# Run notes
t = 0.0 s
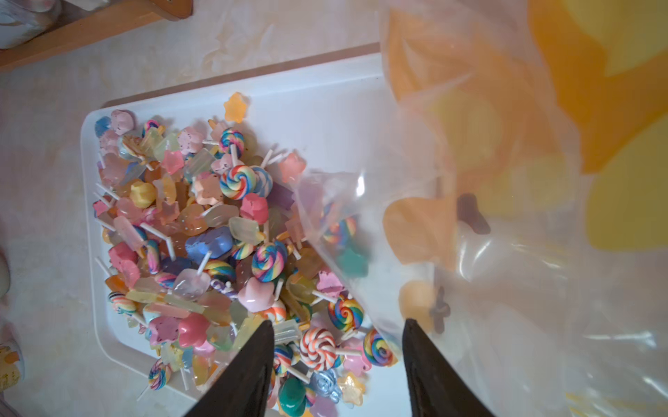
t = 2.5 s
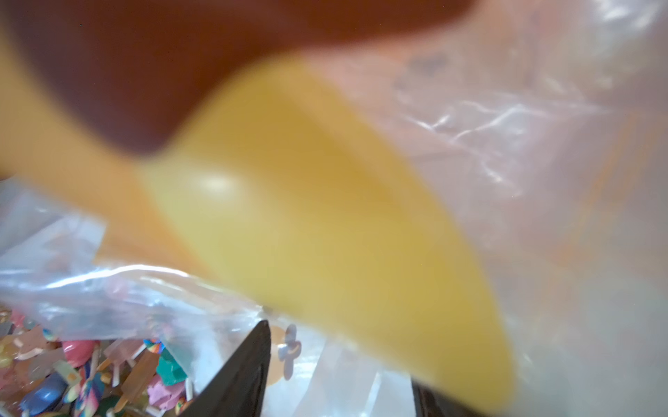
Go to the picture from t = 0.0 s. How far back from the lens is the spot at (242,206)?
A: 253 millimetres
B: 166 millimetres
B
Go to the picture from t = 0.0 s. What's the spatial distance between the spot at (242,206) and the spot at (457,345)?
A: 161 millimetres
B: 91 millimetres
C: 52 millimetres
A
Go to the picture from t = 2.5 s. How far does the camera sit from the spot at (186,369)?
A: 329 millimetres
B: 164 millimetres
B
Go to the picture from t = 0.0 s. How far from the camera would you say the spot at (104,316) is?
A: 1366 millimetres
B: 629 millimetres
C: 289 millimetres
C
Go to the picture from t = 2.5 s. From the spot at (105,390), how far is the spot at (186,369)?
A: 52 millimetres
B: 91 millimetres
A
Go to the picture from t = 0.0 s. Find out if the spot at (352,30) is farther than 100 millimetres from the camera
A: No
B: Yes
B
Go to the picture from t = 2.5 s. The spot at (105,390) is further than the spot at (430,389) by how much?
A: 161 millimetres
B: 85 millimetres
B
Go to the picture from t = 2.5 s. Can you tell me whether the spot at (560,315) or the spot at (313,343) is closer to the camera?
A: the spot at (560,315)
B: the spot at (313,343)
A
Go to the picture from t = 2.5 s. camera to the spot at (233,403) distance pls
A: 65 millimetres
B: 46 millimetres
A
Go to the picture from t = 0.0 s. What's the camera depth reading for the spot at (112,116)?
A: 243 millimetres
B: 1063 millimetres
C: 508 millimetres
A
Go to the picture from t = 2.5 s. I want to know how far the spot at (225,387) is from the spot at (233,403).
6 millimetres
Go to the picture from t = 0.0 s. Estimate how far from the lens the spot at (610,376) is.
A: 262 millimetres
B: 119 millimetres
B
